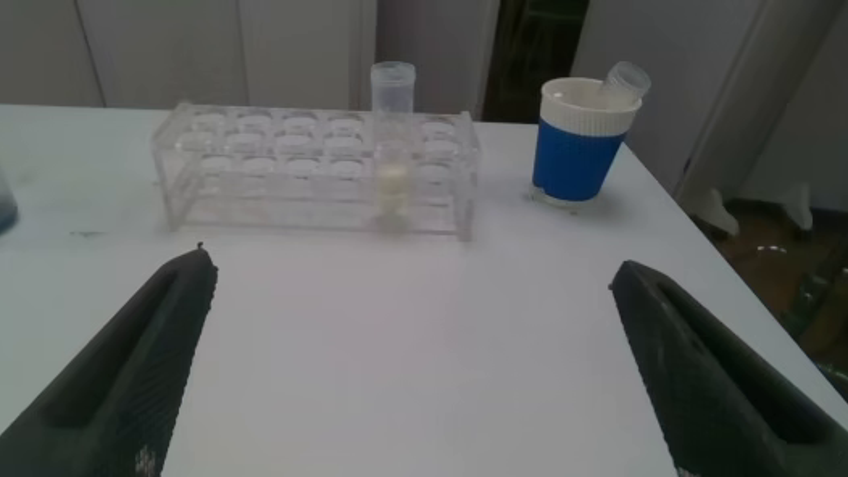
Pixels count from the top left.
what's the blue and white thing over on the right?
a paper cup
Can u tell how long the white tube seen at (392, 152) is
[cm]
12.4 cm
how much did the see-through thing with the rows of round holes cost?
i can't tell its price from the photo.
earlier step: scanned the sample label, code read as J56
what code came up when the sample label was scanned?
the code was J56.
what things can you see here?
a clear rack, two clear tubes, a cup, a white table, gripper fingers
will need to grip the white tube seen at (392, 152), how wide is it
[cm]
3.1 cm
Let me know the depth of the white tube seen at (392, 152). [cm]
38.7 cm
